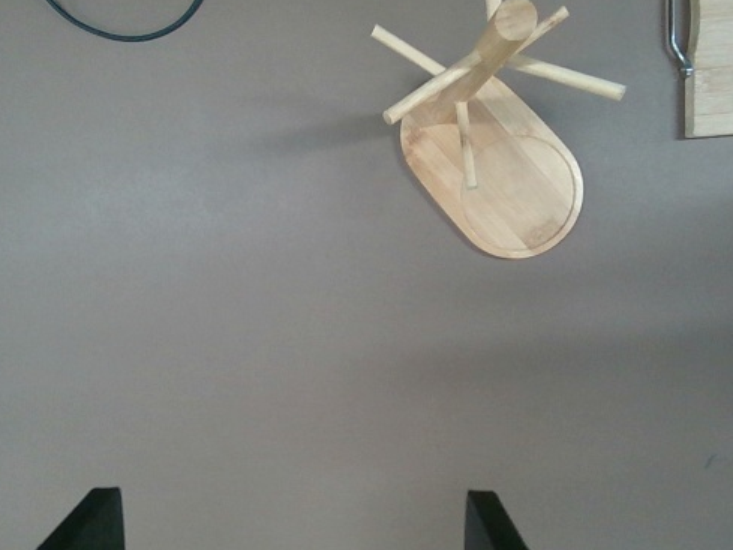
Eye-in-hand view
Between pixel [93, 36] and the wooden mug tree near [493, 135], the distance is 44cm.
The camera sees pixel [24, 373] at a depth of 65cm.
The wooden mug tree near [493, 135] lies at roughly 62cm from the camera.
